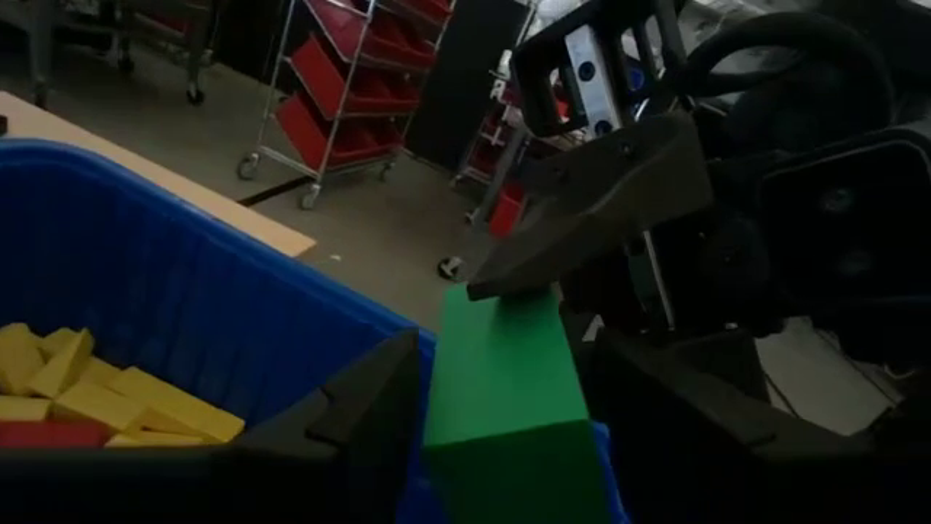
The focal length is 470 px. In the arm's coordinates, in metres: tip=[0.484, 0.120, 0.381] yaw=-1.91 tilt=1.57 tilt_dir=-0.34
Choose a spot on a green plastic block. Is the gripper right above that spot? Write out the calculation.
Green plastic block: pixel (501, 386)
Going straight down, the gripper lands at: (512, 347)
Offset right in the image ~ -0.003 m
Offset up in the image ~ -0.013 m
Image right, in the arm's axes = (cos(yaw), sin(yaw)) = (cos(-1.91), sin(-1.91)) = (-0.333, -0.943)
Image up, in the arm's axes = (-sin(yaw), cos(yaw)) = (0.943, -0.333)
Move = offset right * image right + offset up * image up = -0.003 * (-0.333, -0.943) + (-0.013) * (0.943, -0.333) = (-0.011, 0.007) m
Target = tip + move = (0.484, 0.120) + (-0.011, 0.007) = (0.473, 0.127) m
Length of the move = sqrt((-0.011)**2 + 0.007**2) = 0.013 m
Lined up (within 0.02 m)? 0.013 < 0.02, so yes
